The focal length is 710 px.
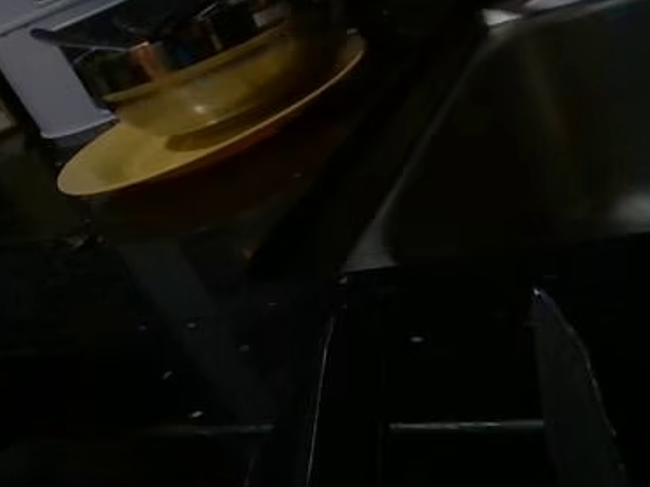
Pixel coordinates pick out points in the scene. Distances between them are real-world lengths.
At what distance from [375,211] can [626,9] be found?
0.291 meters

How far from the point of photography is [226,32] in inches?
15.37

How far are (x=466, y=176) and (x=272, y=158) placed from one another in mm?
129

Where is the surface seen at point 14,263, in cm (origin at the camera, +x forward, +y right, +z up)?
(38.5, -15.8, -1.0)

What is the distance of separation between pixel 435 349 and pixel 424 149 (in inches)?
9.42

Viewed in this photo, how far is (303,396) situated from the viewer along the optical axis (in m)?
0.084

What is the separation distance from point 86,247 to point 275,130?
0.372ft

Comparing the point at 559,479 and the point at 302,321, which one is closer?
the point at 559,479

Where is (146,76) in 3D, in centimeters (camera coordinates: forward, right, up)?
(40.8, -10.0, 9.4)

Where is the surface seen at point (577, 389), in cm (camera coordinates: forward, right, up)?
(8.7, 3.1, -1.8)

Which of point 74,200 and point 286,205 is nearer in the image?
point 286,205

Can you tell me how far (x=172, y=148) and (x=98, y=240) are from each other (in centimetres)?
12.4

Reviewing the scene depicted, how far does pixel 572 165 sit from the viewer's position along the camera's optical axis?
1.752 feet

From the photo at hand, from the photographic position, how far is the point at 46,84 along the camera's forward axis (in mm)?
616

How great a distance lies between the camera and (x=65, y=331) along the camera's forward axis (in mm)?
273

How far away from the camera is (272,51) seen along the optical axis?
15.96 inches

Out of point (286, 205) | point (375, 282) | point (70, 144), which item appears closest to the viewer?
point (375, 282)

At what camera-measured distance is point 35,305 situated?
1.030 feet

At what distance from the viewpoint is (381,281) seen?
0.211 meters

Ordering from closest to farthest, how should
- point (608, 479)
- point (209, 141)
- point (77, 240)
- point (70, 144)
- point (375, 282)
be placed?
1. point (608, 479)
2. point (375, 282)
3. point (77, 240)
4. point (209, 141)
5. point (70, 144)

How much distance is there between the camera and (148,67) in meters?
0.404

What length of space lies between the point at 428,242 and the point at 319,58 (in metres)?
0.141

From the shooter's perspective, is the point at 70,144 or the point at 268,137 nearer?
the point at 268,137
